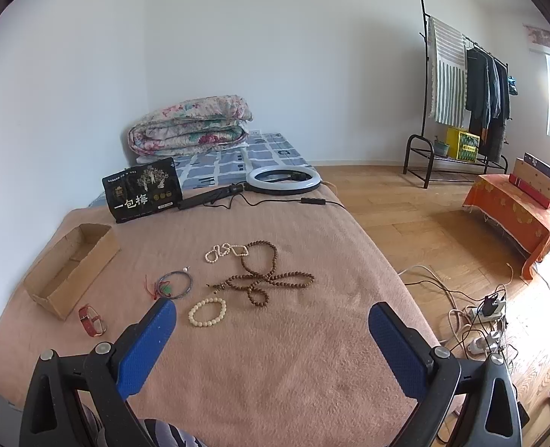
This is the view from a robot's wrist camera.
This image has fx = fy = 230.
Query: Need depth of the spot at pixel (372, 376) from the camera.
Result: 24.0 centimeters.
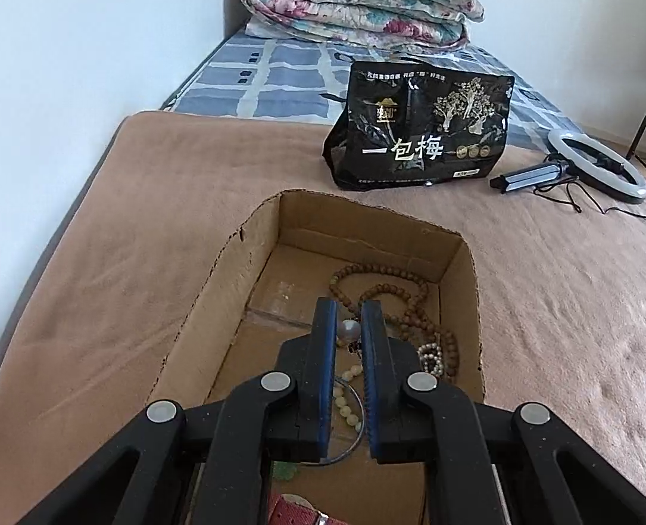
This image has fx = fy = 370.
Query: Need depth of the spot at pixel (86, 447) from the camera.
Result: 19.0 centimeters.
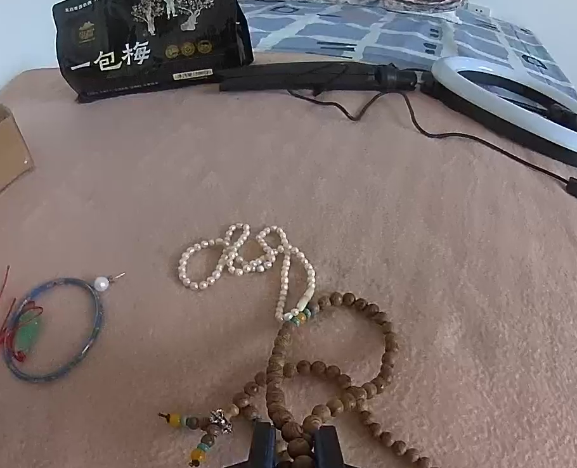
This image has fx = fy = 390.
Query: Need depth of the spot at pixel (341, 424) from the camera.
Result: 14.9 centimeters.
